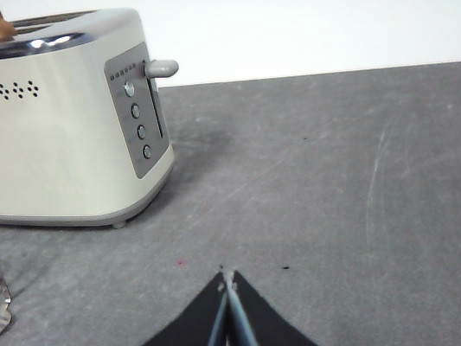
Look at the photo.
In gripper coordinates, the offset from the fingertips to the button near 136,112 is 0.09 m to the left, 0.02 m up and 0.27 m forward.
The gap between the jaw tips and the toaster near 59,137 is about 0.27 m.
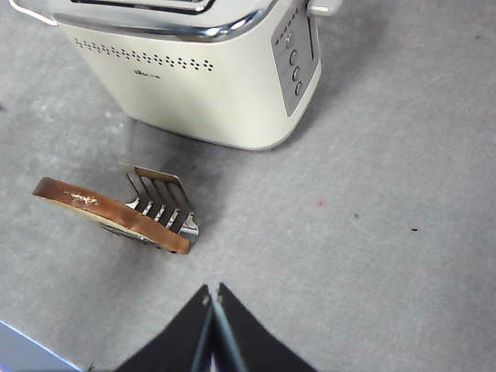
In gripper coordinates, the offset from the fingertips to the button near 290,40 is 0.07 m to the right, 0.09 m up and 0.29 m forward.
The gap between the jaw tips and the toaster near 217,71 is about 0.28 m.
